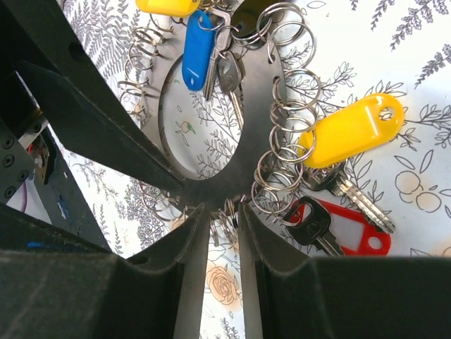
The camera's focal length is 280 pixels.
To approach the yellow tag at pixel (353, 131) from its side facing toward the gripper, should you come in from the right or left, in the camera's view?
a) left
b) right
a
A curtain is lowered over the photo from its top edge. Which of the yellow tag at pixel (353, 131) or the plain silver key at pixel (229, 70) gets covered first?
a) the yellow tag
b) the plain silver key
b
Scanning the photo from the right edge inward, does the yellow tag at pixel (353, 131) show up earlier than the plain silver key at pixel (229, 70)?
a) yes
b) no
a
